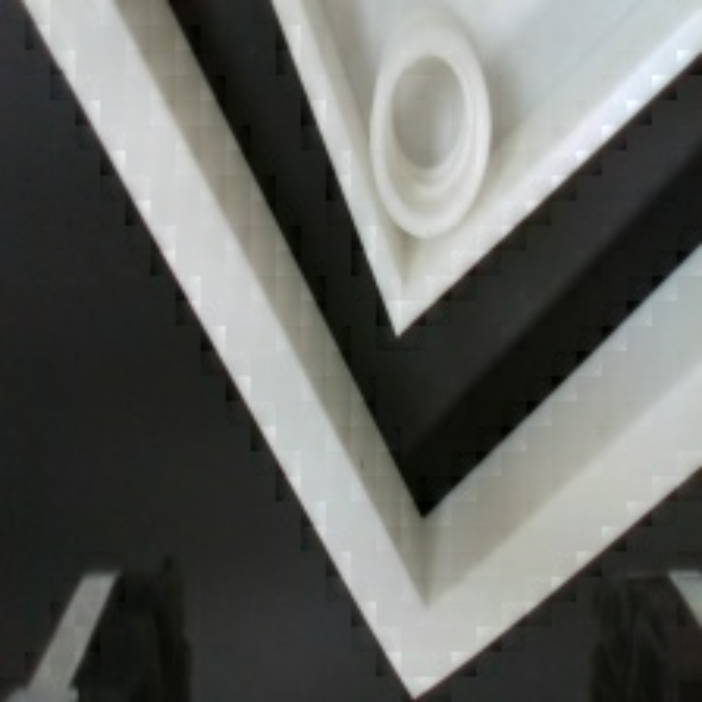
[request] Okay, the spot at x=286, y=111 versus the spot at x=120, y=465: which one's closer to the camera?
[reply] the spot at x=286, y=111
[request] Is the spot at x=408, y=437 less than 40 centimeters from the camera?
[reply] yes
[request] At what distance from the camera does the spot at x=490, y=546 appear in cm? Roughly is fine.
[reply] 17 centimeters
